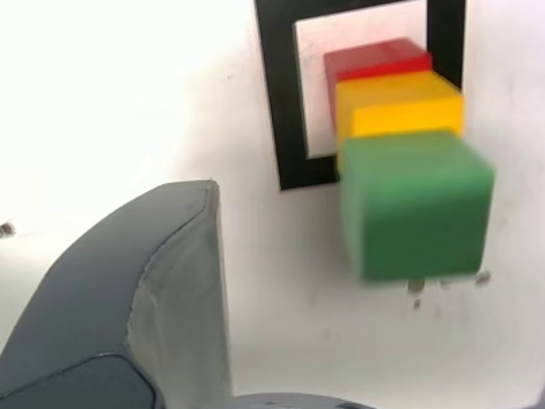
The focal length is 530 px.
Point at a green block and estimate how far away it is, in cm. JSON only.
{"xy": [415, 192], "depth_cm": 17.1}
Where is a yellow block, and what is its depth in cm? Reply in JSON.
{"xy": [395, 104], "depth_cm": 19.2}
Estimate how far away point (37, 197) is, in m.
0.304
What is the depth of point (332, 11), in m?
0.249
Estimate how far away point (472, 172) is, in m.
0.168
